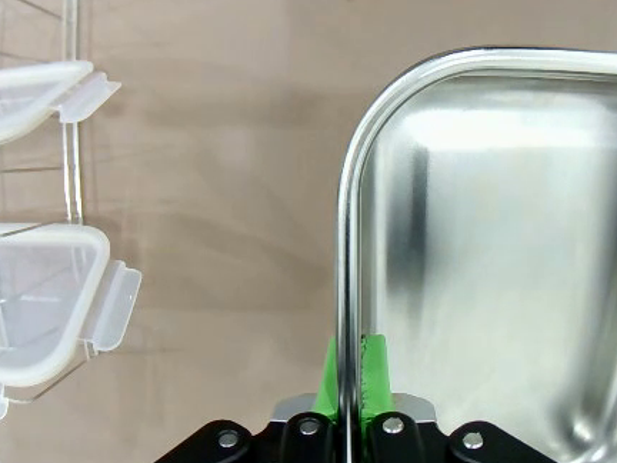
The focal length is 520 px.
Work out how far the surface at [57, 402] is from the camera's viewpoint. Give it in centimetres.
About 40.2 centimetres
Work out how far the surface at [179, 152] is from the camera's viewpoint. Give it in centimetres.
About 36.4 centimetres
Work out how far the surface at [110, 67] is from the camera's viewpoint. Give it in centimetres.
About 35.5 centimetres
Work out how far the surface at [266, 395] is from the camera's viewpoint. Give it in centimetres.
About 39.3 centimetres
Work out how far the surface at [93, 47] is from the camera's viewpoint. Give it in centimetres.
About 35.2 centimetres
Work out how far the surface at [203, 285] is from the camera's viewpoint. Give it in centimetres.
About 37.9 centimetres
